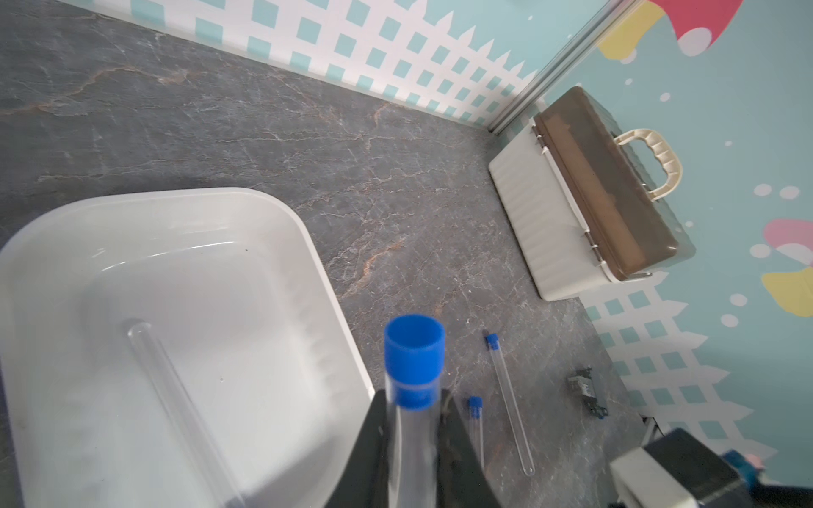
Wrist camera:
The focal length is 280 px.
1. In which direction, left or right, would the white tray at pixel column 204, row 263 travel across the frame if it were taken away from the middle?
Left
2. To slide the white tray at pixel column 204, row 263 toward the centre of the photo, which side of it should I push, left or right?
Left
